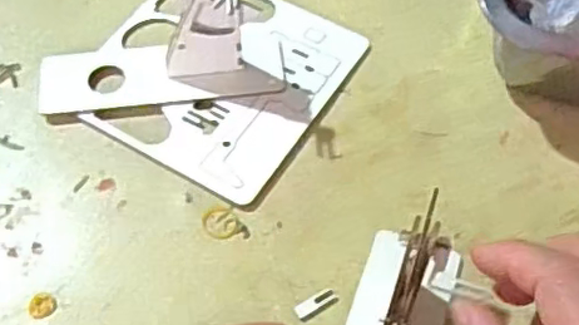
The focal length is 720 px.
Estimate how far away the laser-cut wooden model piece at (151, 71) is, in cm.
43.9
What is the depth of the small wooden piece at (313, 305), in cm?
36.8
